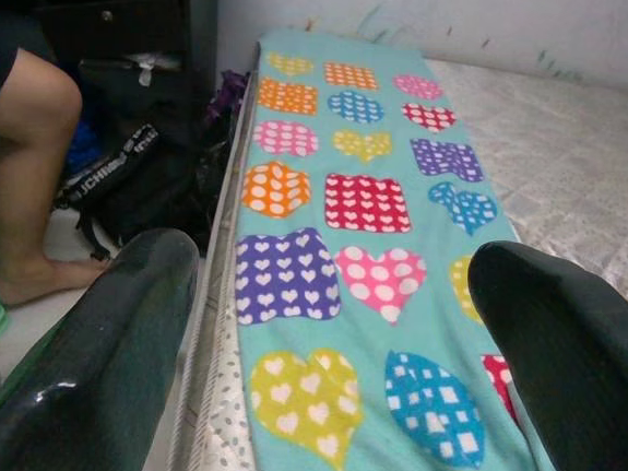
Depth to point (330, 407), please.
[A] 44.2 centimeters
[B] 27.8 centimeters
A
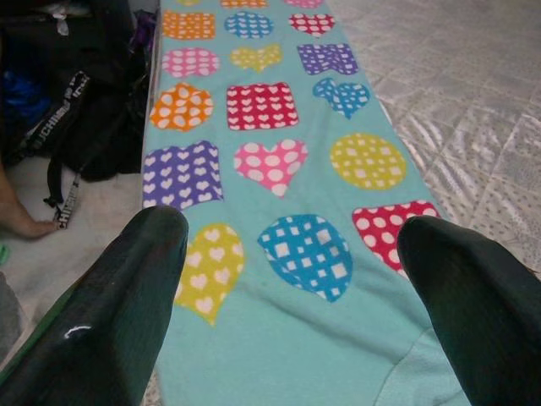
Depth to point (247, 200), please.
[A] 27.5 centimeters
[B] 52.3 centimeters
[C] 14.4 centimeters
B
